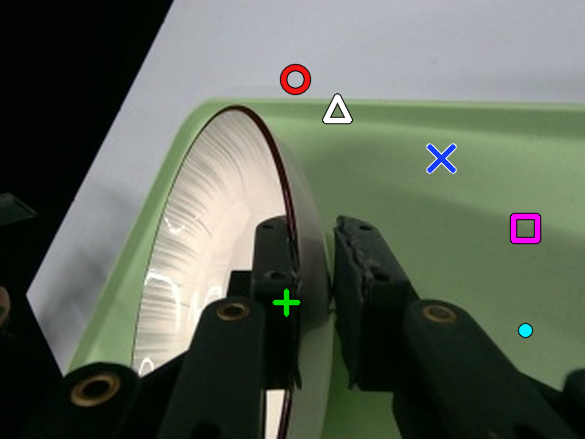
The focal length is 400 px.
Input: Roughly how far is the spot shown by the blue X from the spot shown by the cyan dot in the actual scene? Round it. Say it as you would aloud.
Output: seven centimetres
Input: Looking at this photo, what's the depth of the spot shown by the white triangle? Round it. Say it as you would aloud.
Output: twenty-one centimetres
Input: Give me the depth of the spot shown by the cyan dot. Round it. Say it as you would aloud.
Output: thirteen centimetres
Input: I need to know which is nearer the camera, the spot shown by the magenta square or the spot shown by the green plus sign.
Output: the spot shown by the green plus sign
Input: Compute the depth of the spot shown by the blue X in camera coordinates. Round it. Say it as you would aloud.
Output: seventeen centimetres
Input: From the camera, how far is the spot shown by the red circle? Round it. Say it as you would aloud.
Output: twenty-six centimetres
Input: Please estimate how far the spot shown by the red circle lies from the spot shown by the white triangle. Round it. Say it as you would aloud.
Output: six centimetres
